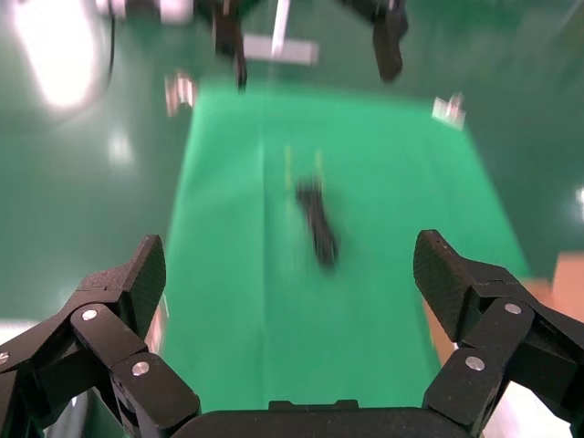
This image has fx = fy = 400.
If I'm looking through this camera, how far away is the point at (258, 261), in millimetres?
Roughly 565 millimetres from the viewpoint.
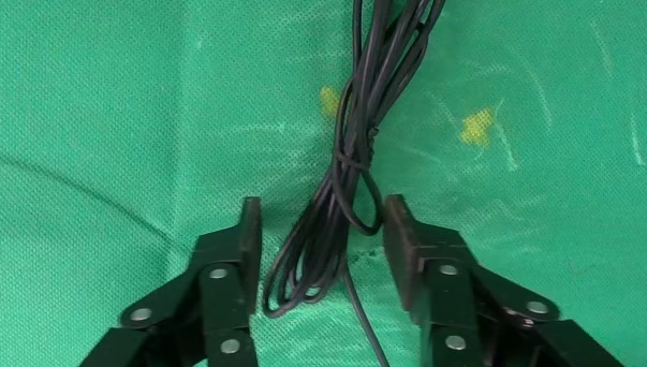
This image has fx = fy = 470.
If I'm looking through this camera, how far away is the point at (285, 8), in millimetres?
Roughly 160 millimetres from the viewpoint.
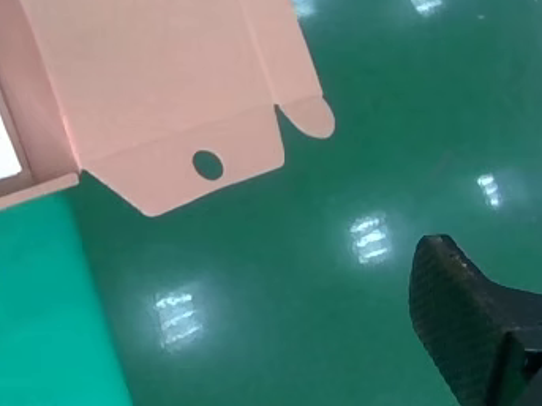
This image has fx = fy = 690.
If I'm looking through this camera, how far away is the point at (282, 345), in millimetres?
Roughly 597 millimetres from the viewpoint.
